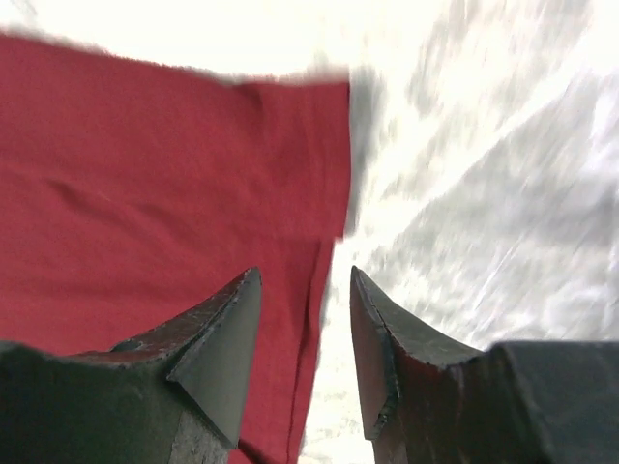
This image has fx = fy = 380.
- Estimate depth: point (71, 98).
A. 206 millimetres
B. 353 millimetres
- A
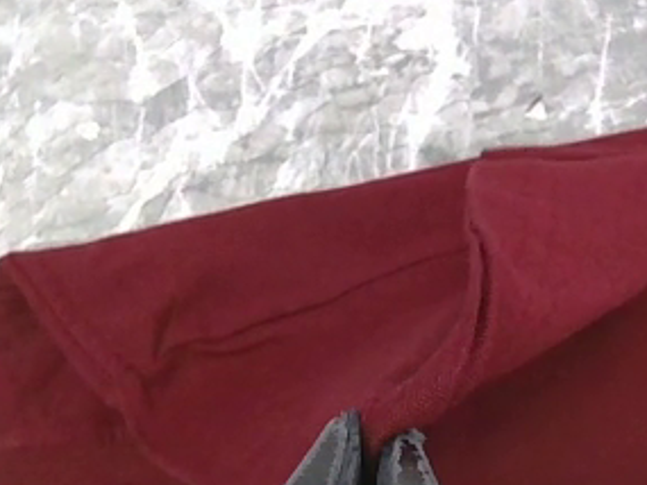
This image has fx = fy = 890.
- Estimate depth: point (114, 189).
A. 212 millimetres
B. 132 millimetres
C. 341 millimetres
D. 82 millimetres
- C
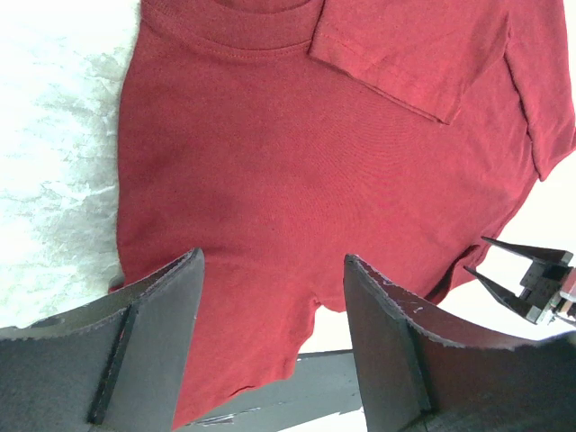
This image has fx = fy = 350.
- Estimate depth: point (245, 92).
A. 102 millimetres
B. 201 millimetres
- B
